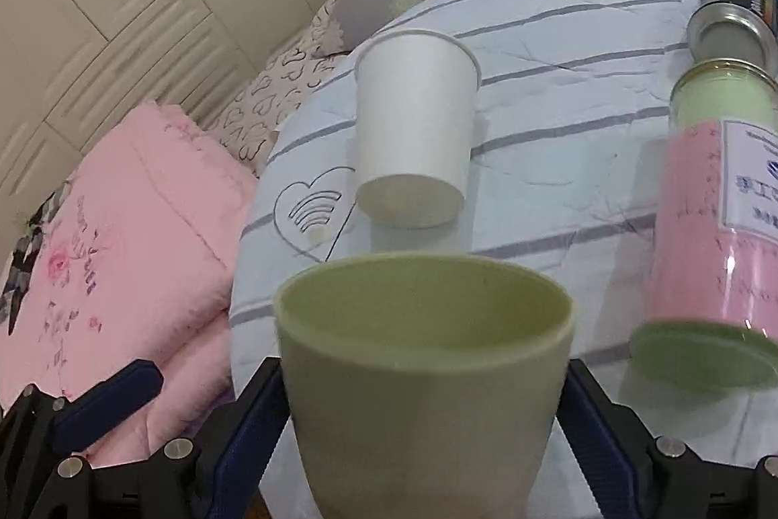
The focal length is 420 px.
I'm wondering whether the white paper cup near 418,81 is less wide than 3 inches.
yes

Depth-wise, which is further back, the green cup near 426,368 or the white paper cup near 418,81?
white paper cup

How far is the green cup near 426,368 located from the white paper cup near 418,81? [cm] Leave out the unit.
15.8

